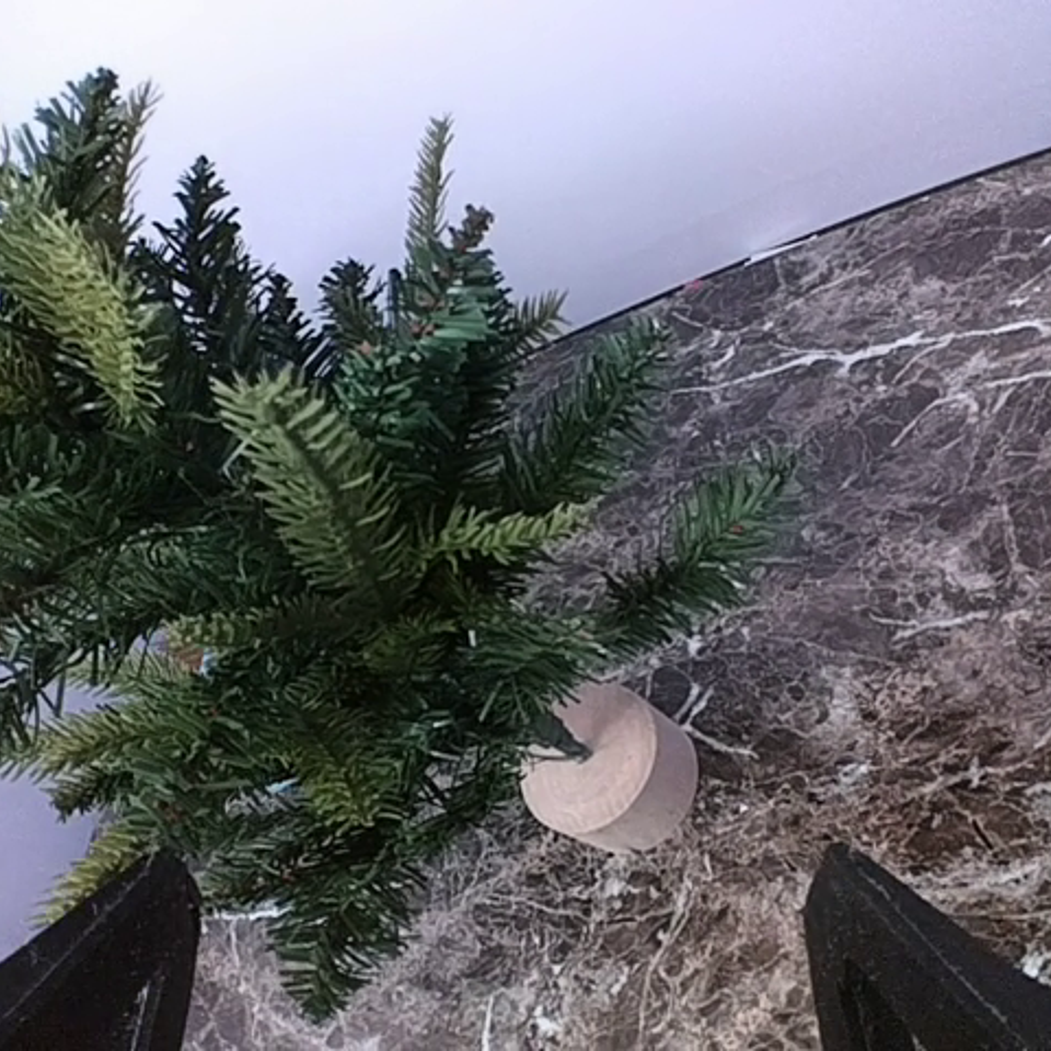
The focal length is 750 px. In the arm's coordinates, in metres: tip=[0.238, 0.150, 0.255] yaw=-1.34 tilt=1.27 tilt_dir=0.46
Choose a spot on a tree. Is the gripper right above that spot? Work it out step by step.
Tree: pixel (128, 454)
Going straight down, the gripper lands at: (864, 989)
Offset right in the image ≈ -0.077 m
Offset up in the image ≈ 0.101 m
Image right, in the arm's axes = (cos(yaw), sin(yaw)) = (cos(-1.34), sin(-1.34)) = (0.229, -0.973)
Image up, in the arm's axes = (-sin(yaw), cos(yaw)) = (0.973, 0.229)
Move = offset right * image right + offset up * image up = -0.077 * (0.229, -0.973) + 0.101 * (0.973, 0.229) = (0.081, 0.098) m
New position = tip + move = (0.238, 0.150) + (0.081, 0.098) = (0.319, 0.248) m
Distance to move = sqrt(0.081^2 + 0.098^2) = 0.127 m
Lined up (within 0.02 m)? 0.127 >= 0.02, so no
